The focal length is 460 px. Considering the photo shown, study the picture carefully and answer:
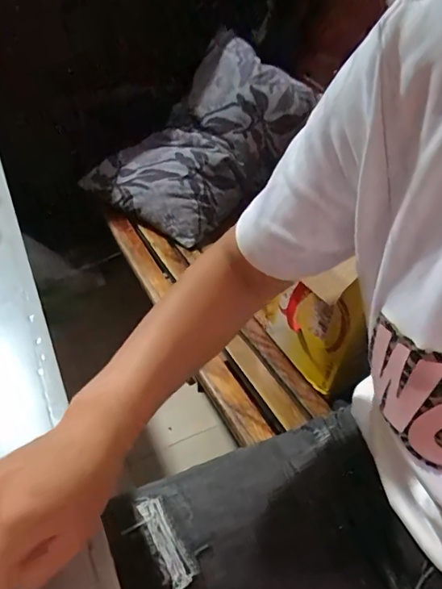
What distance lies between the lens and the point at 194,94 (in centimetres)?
111.5

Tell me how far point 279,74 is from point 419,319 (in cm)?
96.8

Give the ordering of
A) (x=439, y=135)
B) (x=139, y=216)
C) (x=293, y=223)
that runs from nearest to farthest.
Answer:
(x=439, y=135) < (x=293, y=223) < (x=139, y=216)

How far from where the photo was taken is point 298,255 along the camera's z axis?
1.103 feet

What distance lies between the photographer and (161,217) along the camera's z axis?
3.335ft

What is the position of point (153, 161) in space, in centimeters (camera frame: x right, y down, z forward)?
(-15.6, -30.7, 106.5)

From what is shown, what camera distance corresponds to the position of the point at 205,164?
104.4 centimetres

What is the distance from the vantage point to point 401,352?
27.0cm

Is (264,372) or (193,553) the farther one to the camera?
(264,372)

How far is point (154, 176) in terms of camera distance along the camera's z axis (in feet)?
3.415

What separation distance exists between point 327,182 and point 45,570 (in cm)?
27.7

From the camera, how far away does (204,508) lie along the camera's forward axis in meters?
0.426

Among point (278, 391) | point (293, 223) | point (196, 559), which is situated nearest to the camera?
point (293, 223)

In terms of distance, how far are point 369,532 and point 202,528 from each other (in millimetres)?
146

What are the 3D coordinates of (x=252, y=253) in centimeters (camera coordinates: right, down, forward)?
(2.5, -3.2, 36.0)

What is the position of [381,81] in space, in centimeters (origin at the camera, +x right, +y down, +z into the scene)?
(8.4, -11.1, 24.1)

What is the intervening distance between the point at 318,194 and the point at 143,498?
325 millimetres

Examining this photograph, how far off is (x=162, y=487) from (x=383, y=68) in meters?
0.402

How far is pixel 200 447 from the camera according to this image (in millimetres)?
999

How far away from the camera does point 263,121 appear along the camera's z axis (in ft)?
3.481

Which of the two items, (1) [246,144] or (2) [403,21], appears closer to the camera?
(2) [403,21]

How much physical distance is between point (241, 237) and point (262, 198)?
35 mm

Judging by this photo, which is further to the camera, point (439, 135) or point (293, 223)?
point (293, 223)
